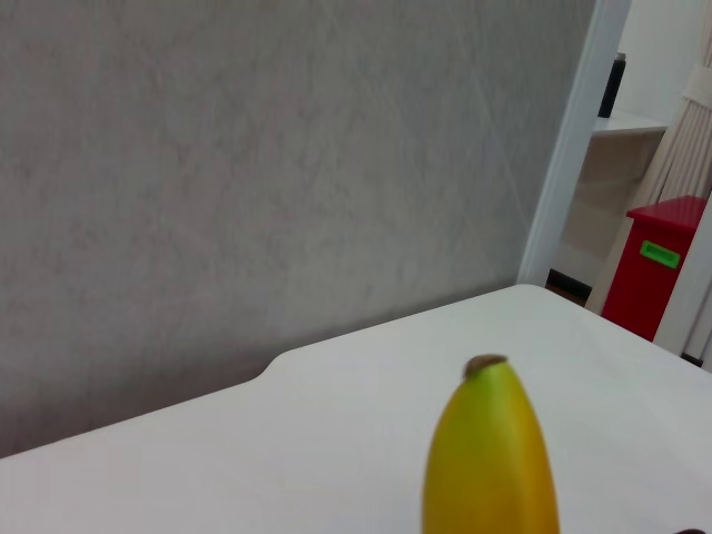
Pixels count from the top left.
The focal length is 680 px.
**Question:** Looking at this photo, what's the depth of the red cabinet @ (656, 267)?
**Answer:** 1355 mm

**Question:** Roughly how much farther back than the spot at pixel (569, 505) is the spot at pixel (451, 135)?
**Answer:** 143 mm

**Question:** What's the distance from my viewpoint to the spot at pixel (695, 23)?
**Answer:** 1526 mm

